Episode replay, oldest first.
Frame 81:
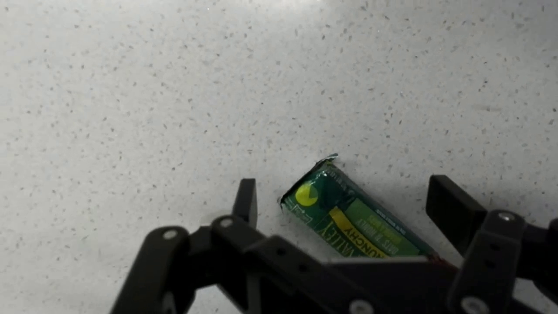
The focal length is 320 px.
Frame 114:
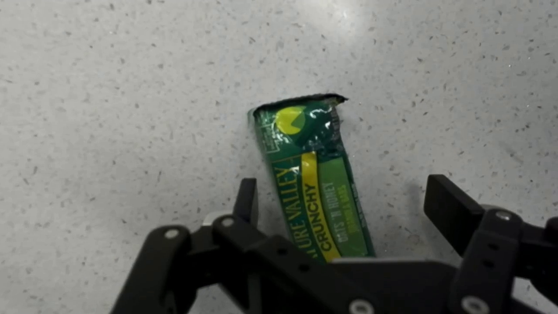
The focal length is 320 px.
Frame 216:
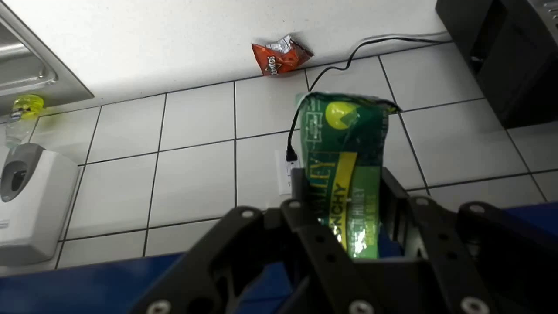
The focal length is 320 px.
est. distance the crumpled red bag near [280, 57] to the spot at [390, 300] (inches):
29
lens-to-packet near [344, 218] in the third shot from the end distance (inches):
8
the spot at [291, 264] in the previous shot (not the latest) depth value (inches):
3
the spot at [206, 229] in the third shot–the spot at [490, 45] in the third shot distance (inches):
26
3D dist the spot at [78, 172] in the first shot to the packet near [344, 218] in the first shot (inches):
8
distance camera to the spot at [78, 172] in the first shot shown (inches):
9
